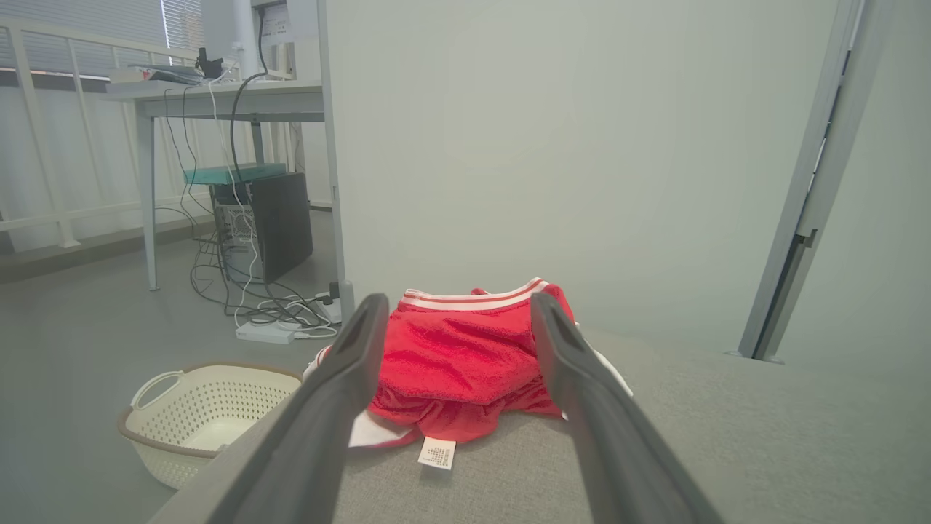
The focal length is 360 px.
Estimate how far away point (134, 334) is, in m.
1.223
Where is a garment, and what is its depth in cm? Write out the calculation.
Pixel: (454, 352)
Endpoints: (454, 295), (466, 441)
Apparent size = √((466 - 454)² + (441 - 295)²) = 146 px
Real size ≈ 13.3 cm
Depth = focal length × real size / apparent size = 360 × 13.3 / 146 = 32.8 cm
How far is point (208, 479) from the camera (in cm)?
28.3
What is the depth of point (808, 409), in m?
0.336
